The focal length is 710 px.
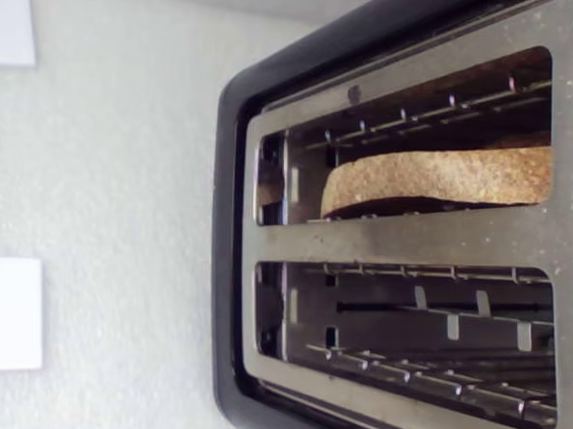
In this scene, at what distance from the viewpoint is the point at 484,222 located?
0.235 metres

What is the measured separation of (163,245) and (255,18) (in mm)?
195

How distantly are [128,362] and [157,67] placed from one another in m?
0.198

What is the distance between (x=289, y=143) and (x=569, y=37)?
17.3 cm

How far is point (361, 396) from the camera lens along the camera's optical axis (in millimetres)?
280

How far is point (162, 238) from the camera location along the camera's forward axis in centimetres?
42.7

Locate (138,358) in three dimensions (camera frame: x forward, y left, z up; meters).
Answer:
(0.394, 0.082, -0.081)

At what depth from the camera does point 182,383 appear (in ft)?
1.313

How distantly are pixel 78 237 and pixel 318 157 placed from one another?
148 millimetres

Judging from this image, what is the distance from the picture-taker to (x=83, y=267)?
0.400m

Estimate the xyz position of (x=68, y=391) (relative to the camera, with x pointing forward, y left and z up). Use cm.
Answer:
(37.1, 11.5, -9.5)

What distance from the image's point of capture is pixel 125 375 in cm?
38.8

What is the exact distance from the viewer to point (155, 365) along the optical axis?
1.301 ft

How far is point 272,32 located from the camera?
20.67 inches

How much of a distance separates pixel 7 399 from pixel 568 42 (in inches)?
11.82

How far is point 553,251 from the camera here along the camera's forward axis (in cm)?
20.9

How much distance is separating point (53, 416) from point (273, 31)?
311 millimetres

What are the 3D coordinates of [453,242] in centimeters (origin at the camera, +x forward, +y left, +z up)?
(24.8, -5.4, -0.9)
